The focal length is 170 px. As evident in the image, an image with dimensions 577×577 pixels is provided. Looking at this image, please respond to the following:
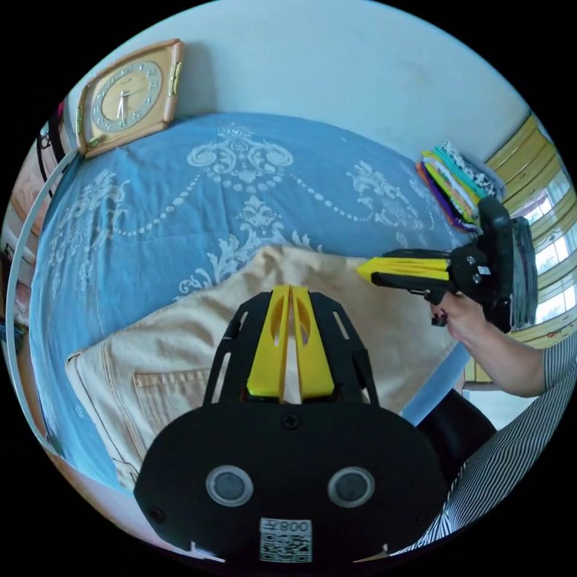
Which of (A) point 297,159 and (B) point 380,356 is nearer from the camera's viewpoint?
(B) point 380,356

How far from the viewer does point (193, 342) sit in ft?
0.730

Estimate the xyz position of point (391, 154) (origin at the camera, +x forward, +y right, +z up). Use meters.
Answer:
(0.767, 0.665, 0.913)

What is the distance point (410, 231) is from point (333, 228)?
14.38 inches

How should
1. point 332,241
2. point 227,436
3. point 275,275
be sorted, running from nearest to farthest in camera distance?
point 227,436 < point 275,275 < point 332,241

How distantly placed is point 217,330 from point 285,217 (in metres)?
0.290

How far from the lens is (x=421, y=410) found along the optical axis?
0.317m

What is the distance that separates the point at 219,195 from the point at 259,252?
0.207 m

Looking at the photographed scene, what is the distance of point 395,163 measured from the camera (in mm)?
727

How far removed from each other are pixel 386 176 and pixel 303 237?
64.0 centimetres

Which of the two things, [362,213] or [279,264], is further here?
[362,213]

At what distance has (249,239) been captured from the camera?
0.338 meters

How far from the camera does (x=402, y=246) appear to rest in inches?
18.78

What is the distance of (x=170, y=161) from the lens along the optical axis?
33.7cm

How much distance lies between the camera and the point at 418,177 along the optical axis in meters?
0.788

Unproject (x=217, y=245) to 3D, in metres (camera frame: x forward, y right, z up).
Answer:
(0.315, -0.147, 0.097)

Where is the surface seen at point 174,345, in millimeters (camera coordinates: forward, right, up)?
(213, -175, -78)

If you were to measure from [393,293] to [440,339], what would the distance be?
0.257 metres

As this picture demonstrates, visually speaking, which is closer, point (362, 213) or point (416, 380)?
point (416, 380)

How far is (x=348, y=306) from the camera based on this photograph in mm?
333

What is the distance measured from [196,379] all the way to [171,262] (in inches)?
8.71

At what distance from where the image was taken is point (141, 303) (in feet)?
0.791

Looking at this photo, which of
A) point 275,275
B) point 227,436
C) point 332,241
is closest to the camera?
point 227,436
